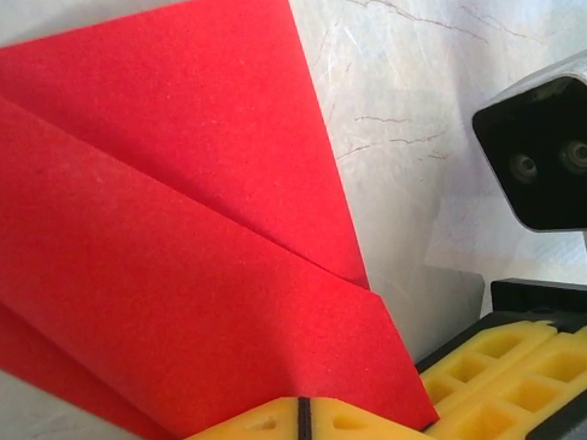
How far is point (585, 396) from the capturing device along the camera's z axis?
9.0 centimetres

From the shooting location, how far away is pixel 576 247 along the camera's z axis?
0.812ft

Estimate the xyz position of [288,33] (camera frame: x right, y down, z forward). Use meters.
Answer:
(-0.001, -0.035, 0.090)

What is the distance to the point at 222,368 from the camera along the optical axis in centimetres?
7.9

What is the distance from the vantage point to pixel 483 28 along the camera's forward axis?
0.501ft

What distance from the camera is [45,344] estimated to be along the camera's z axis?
0.06 m

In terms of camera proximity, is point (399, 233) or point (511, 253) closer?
point (399, 233)

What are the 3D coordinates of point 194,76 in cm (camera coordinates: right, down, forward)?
(-1.6, -2.3, 7.6)

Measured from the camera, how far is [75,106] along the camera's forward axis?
0.06 m

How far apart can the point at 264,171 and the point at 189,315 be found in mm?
29

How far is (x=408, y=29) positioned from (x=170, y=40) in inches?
2.81

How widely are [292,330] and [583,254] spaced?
0.770ft

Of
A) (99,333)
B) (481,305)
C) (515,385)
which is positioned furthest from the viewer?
(481,305)

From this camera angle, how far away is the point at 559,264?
0.747 ft

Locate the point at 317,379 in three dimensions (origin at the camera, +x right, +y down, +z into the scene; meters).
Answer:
(0.005, 0.032, 0.094)

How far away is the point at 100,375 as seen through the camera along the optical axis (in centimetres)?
6.6

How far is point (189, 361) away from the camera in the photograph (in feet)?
0.24

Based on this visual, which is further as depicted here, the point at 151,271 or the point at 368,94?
the point at 368,94

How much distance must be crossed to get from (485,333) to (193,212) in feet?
0.32

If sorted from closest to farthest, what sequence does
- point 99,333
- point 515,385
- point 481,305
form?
point 99,333, point 515,385, point 481,305

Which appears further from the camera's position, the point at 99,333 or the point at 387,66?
the point at 387,66
